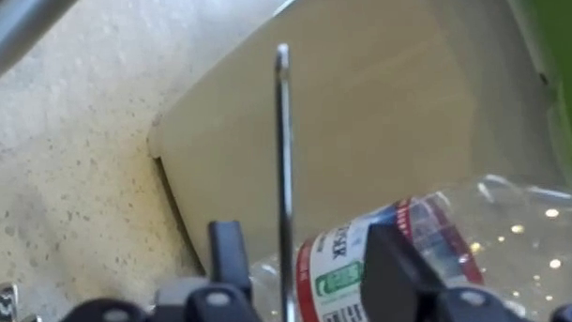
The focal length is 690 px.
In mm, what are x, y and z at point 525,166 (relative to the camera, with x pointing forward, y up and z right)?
(259, -2, 83)

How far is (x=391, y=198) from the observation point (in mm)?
288

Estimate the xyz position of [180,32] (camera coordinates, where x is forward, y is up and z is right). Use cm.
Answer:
(45.1, 8.5, -7.0)

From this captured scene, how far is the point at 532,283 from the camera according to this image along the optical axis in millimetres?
205

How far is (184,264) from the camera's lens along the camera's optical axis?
13.33 inches

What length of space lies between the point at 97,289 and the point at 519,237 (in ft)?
0.525

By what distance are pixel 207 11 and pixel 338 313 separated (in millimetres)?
343

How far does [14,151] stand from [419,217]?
158mm

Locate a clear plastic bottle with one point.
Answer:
[529, 251]

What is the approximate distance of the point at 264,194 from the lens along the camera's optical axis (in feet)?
1.049

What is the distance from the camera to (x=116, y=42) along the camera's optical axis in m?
0.372

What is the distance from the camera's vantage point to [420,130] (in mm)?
282

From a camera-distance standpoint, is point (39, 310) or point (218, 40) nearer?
point (39, 310)

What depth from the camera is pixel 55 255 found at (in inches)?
10.27

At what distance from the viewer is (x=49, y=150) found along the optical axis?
0.284m

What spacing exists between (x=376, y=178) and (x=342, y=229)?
0.068m

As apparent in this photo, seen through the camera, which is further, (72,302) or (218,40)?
(218,40)

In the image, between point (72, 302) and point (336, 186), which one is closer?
point (72, 302)
